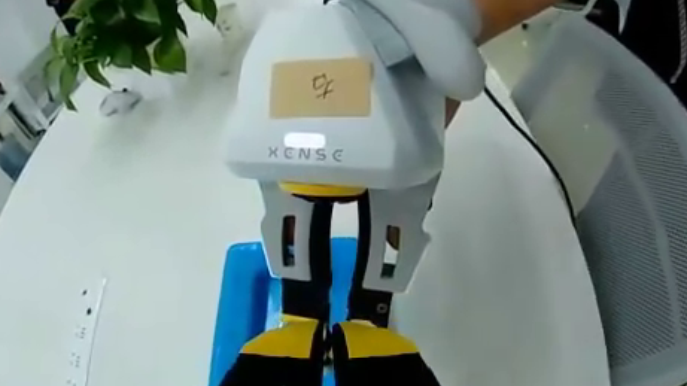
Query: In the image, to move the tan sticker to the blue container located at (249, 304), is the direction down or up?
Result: Down.
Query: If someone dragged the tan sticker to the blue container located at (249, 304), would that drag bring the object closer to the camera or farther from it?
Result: Farther.
